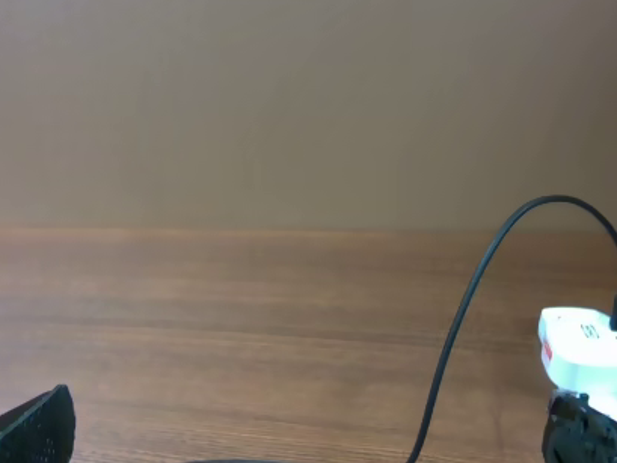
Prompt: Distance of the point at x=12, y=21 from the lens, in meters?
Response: 0.593 meters

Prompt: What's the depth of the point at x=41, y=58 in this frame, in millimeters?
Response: 607 millimeters

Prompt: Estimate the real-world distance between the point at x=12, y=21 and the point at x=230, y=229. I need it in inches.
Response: 14.3 inches

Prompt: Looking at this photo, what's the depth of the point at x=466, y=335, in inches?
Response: 16.3 inches

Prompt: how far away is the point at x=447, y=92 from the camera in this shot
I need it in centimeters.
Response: 54.1 centimeters

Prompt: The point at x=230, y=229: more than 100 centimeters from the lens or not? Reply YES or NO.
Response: NO

